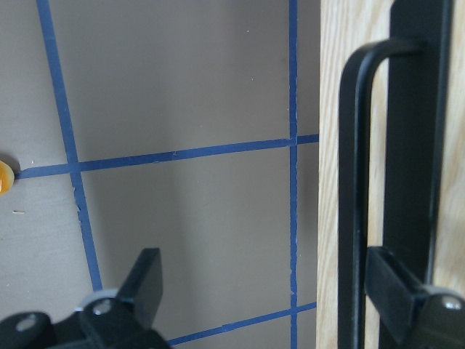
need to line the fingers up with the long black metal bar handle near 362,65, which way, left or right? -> Right
